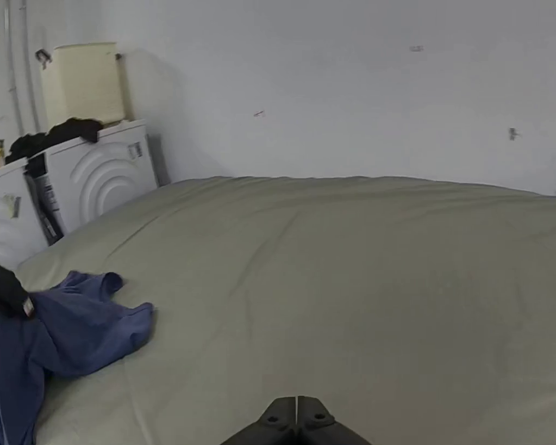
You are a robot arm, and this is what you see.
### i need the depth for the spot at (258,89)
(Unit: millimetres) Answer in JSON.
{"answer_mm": 1250}

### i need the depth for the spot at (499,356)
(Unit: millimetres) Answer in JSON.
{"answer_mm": 274}

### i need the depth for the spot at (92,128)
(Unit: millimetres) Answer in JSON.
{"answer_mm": 1180}

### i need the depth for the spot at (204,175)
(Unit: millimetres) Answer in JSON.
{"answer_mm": 1558}

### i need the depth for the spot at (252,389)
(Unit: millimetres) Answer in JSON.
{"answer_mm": 303}

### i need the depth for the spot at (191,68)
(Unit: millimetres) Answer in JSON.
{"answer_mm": 1354}

